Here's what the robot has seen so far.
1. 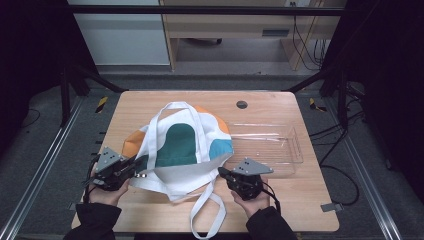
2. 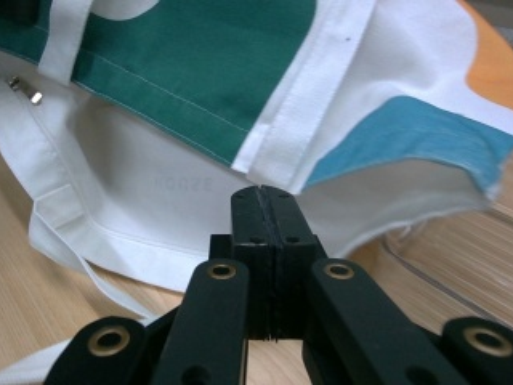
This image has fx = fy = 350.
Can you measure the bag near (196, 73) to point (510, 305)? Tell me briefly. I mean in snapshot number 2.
Estimated: 23.4 centimetres.
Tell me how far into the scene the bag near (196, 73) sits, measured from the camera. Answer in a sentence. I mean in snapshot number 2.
I'd estimate 20.9 centimetres.
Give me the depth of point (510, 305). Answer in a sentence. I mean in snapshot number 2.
Its depth is about 21.8 centimetres.
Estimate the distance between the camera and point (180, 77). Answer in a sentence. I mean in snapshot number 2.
I'd estimate 21.0 centimetres.
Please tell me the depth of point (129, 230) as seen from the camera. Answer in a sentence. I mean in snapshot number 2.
Point (129, 230) sits about 25.4 centimetres away.
